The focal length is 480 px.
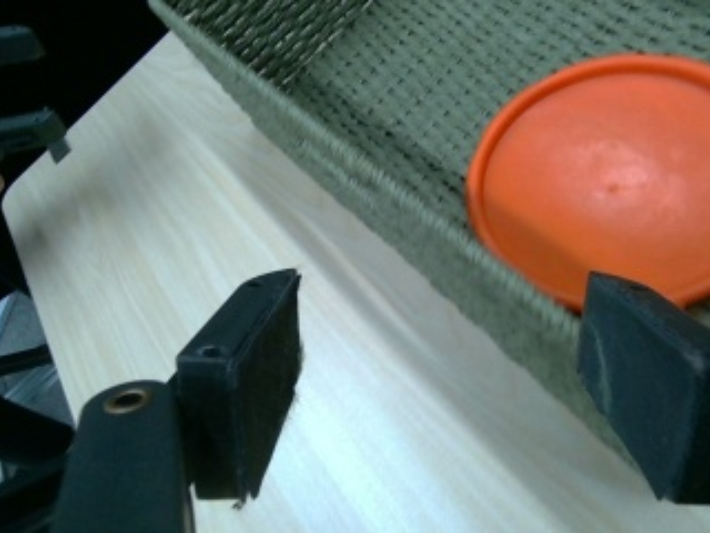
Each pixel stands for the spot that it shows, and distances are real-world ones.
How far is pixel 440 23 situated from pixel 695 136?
21.0 cm

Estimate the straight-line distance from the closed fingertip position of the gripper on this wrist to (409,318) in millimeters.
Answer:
169

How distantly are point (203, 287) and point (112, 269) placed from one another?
10.8 cm

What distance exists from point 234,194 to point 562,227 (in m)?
0.254

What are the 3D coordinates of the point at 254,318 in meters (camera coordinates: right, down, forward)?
(-0.016, 0.008, 0.080)

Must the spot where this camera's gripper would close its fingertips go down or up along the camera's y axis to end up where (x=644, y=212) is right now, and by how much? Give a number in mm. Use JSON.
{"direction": "up", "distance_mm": 33}

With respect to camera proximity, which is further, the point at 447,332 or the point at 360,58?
the point at 360,58

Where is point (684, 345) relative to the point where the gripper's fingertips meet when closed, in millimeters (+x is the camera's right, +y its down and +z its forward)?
(30, 5, -45)

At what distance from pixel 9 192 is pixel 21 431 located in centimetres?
26.6

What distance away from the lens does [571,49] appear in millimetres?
301

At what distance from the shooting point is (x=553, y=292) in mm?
227

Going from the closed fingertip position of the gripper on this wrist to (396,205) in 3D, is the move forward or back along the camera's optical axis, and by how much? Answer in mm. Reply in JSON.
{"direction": "forward", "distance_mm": 67}

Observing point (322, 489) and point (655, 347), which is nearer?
point (655, 347)

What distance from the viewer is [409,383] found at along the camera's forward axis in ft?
0.862

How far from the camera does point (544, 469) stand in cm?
21.7

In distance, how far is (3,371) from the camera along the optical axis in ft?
4.523

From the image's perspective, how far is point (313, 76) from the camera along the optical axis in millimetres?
399

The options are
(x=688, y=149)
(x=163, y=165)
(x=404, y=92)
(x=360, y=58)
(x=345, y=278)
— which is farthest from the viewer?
(x=163, y=165)

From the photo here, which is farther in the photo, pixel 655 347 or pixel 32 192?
pixel 32 192

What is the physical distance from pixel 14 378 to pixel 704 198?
5.982 ft

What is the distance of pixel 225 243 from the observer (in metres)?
0.372

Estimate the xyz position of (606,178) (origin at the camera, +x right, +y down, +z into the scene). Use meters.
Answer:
(0.131, -0.045, 0.240)

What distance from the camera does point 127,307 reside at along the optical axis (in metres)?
0.392

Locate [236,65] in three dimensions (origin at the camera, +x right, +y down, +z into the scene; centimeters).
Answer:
(-5.8, -10.0, 24.3)

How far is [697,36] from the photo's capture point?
0.265 meters

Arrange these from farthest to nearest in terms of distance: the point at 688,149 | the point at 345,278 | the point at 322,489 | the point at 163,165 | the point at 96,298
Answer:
1. the point at 163,165
2. the point at 96,298
3. the point at 345,278
4. the point at 322,489
5. the point at 688,149

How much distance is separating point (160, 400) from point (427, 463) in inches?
7.96
